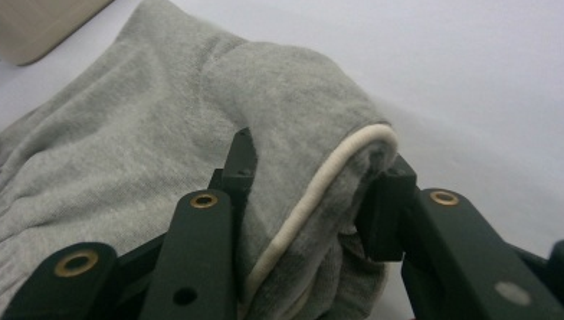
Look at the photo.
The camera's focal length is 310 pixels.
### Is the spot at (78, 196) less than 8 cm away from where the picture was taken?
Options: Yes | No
No

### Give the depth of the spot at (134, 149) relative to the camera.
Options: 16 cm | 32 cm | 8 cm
16 cm

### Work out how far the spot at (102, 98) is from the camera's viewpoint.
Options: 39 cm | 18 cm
18 cm

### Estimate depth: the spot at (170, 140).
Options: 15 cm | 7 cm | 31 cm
15 cm

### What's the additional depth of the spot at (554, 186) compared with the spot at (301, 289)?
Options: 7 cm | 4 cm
4 cm

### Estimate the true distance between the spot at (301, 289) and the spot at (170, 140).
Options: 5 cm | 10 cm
10 cm

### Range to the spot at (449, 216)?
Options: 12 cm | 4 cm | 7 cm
7 cm

